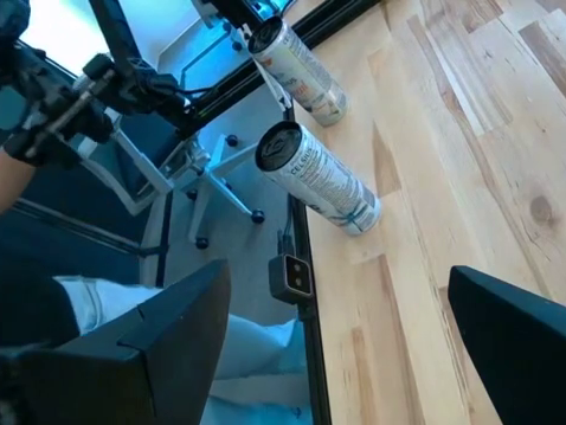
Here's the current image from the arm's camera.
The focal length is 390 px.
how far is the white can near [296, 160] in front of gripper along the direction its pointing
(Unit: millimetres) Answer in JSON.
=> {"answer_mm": 244}
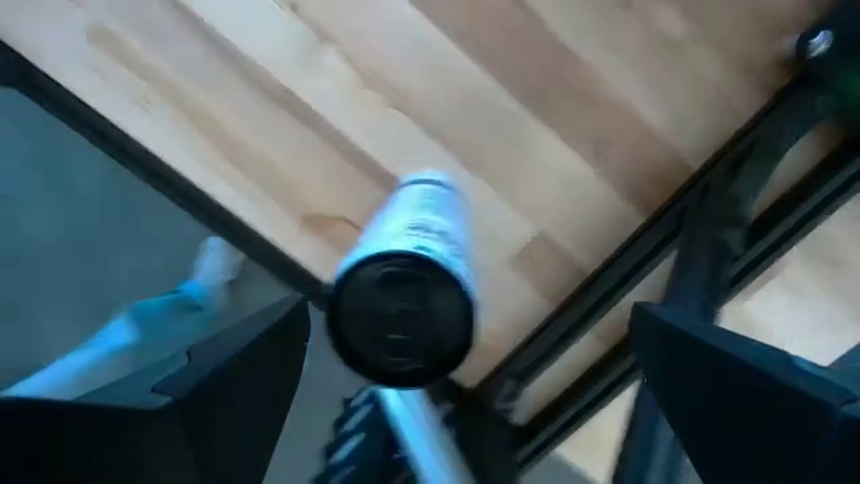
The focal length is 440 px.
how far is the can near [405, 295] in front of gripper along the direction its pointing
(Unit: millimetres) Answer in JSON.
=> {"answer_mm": 40}
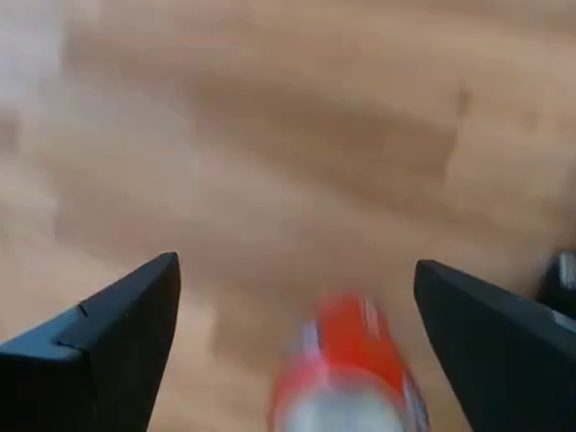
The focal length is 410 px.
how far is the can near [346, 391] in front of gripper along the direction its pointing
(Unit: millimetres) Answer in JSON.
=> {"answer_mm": 23}
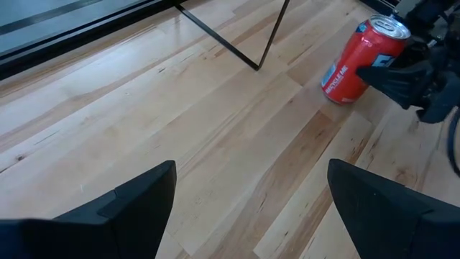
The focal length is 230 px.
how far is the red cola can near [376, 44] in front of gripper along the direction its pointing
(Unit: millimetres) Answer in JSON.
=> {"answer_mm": 222}
